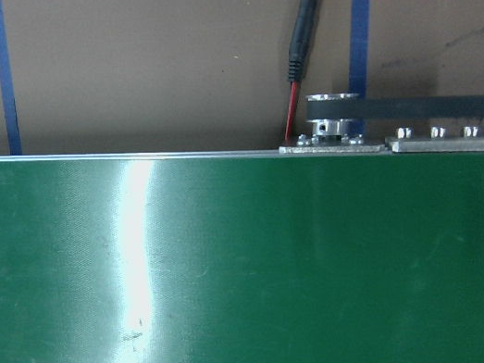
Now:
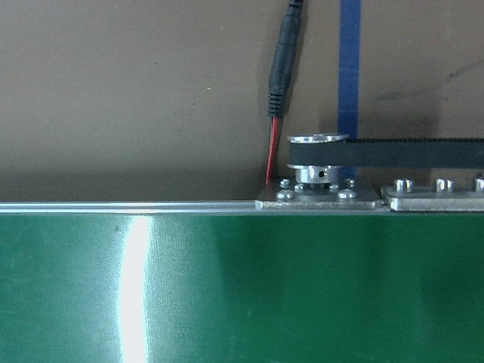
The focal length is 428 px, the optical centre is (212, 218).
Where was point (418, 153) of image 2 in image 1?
[416, 106]
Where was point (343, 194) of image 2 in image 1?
[353, 141]
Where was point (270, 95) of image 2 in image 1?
[290, 62]
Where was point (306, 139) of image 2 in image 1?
[322, 96]
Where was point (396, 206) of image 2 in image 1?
[397, 149]
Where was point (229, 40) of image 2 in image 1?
[255, 14]
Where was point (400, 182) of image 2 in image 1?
[401, 130]
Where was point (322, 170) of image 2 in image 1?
[335, 124]
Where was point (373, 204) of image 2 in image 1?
[378, 147]
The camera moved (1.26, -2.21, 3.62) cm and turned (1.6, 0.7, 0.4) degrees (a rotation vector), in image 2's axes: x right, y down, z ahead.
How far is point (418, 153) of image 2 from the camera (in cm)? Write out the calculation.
In image 1: (416, 106)
Lens distortion: small
Corrected for the turn = (416, 106) rotated by (-1.6, -0.7, -0.4) degrees = (408, 118)
Shift in y = 118 - 153 = -35 px
Pixels from centre = 118 - 218 = -100 px
Depth = (focal length * move down - pixels from centre * move ahead) / shift = (428 * (-2.21) - (-100) * 3.62) / (-35) = (-945.88 - (-362)) / (-35) = -583.88 / (-35) = 16.7 cm
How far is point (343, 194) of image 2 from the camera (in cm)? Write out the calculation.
In image 1: (353, 141)
Lens distortion: small
Corrected for the turn = (353, 141) rotated by (-1.6, -0.7, -0.4) degrees = (346, 153)
Shift in y = 153 - 194 = -41 px
Pixels from centre = 153 - 218 = -65 px
Depth = (focal length * move down - pixels from centre * move ahead) / shift = (428 * (-2.21) - (-65) * 3.62) / (-41) = (-945.88 - (-235.3)) / (-41) = -710.58 / (-41) = 17.3 cm
